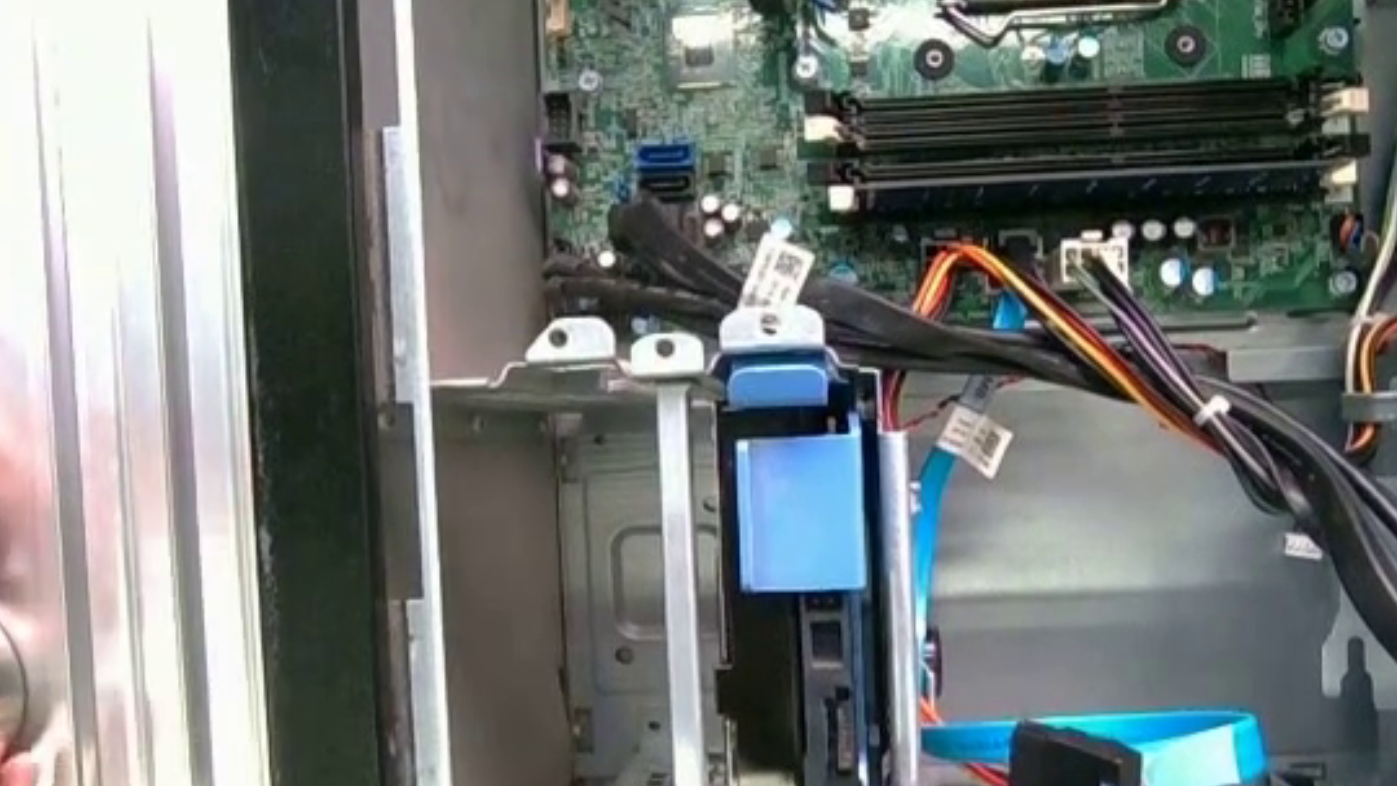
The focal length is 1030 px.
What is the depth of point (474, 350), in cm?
24.2
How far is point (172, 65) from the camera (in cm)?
33.7
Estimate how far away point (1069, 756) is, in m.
0.123
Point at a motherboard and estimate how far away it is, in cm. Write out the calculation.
Position in the image: (867, 45)
Edge pixels: (544, 73), (1354, 73)
Span in pixels = 1354 - 544 = 810 px
Physical span ≈ 24.2 cm
Distance from the camera = focal length × physical span / span in pixels = 1030 × 24.2 / 810 = 30.8 cm
